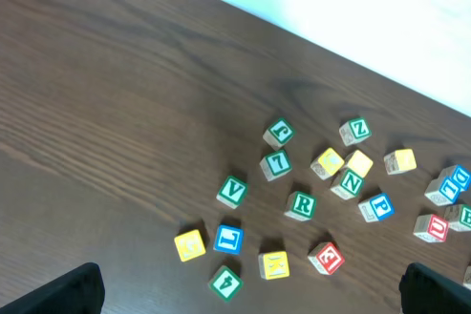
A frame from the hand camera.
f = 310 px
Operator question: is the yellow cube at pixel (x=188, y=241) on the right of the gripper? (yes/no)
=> no
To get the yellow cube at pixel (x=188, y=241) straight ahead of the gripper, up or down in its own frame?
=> down
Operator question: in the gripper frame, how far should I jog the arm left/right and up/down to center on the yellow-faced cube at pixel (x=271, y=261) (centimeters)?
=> right by 2.7 and down by 19.5
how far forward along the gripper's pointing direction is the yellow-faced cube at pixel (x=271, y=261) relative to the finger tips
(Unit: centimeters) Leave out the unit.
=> 22.4
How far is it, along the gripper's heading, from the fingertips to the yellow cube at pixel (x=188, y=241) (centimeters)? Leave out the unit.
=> 22.4
